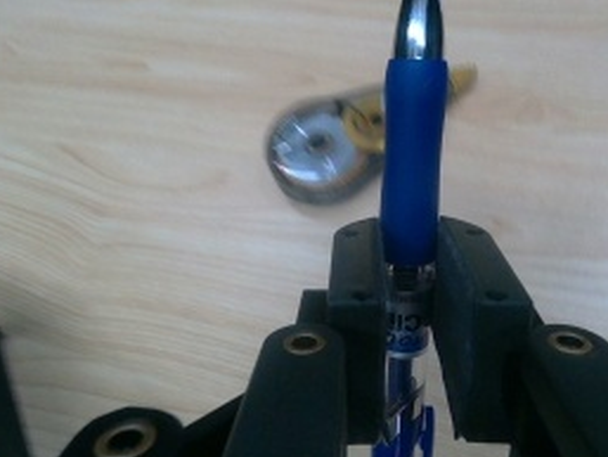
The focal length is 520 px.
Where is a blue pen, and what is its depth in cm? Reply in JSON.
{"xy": [417, 67], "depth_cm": 9.3}
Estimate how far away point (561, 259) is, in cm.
19.9
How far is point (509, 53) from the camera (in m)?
0.246
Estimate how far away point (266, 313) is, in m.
0.208
